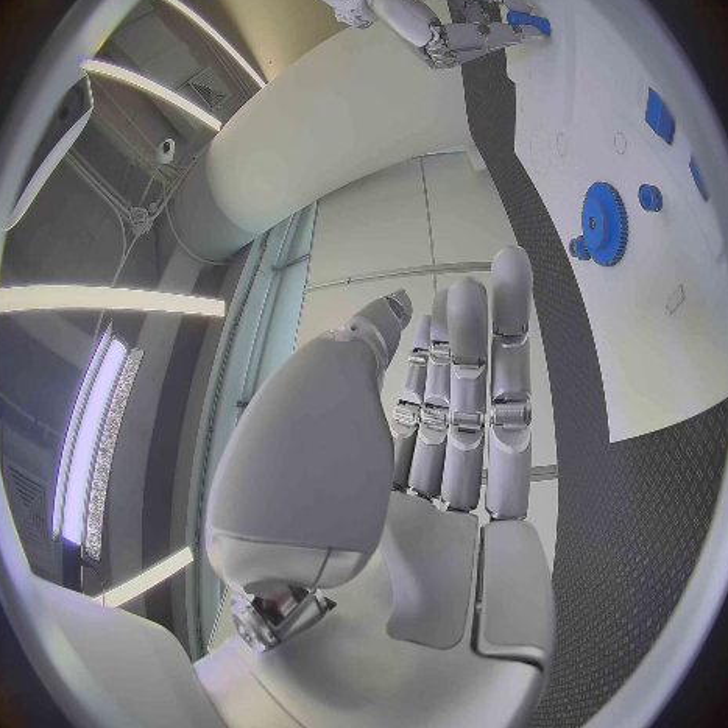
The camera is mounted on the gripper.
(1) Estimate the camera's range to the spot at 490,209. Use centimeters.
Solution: approx. 100.7 cm
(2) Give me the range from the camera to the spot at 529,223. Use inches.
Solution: approx. 9.8 in
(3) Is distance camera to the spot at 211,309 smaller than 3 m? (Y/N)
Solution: Y
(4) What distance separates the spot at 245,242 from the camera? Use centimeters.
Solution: approx. 161.0 cm
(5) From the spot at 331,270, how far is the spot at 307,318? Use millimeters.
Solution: approx. 334 mm
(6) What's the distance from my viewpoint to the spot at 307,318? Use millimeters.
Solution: approx. 1525 mm
